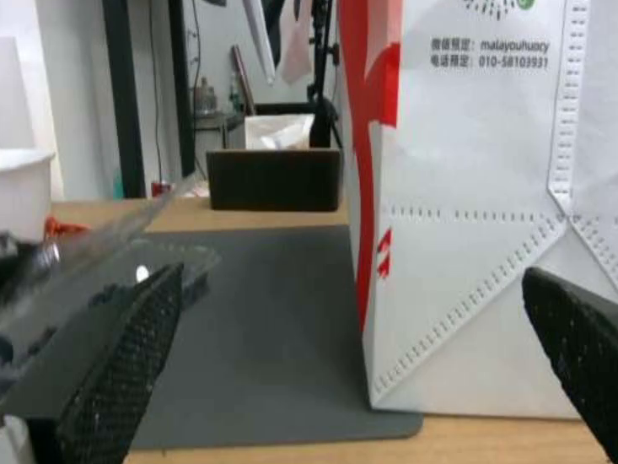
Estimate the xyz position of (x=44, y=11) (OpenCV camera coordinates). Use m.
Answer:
(-0.494, -0.308, 0.778)

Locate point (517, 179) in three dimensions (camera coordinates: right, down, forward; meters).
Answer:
(0.105, -0.020, 0.204)

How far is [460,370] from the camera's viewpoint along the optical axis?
0.226m

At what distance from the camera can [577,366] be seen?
3.65 inches

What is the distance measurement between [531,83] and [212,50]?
263.1cm

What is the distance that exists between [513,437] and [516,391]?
0.063 ft

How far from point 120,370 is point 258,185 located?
0.628m

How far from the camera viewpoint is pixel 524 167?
20.3 centimetres

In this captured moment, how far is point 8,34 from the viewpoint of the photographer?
760 millimetres

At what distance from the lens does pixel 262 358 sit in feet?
0.996

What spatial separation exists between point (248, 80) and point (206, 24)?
347 millimetres

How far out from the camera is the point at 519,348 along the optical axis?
0.219m

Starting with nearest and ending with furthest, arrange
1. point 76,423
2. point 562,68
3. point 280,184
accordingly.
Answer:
point 76,423 < point 562,68 < point 280,184

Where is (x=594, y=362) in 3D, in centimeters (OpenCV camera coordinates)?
(6.3, 2.1, 8.7)

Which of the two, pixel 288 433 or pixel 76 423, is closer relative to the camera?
pixel 76 423

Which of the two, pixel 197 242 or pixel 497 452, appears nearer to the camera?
pixel 497 452

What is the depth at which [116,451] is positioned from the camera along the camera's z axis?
0.082 meters

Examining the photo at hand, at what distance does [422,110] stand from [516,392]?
130 mm

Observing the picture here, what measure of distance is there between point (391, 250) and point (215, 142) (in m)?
1.769

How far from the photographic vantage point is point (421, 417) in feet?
0.771

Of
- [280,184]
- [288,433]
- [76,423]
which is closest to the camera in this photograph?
[76,423]

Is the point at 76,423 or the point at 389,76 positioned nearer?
the point at 76,423

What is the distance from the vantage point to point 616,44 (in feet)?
0.618
